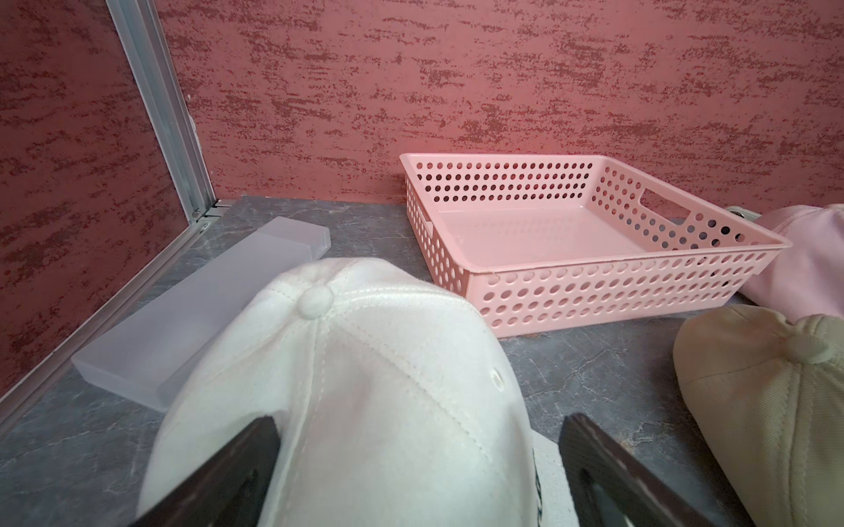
fingertips to the tan cap at <760, 370>, forward component along the gripper's pointing direction only? Reply in plain English.
Answer: 62 mm more.
Measure the gap from the fingertips to the pink basket at <564, 240>. Reply in plain English.
Answer: Roughly 381 mm.
Is the gripper more to the left than the tan cap at <760, 370> is?
Answer: Yes
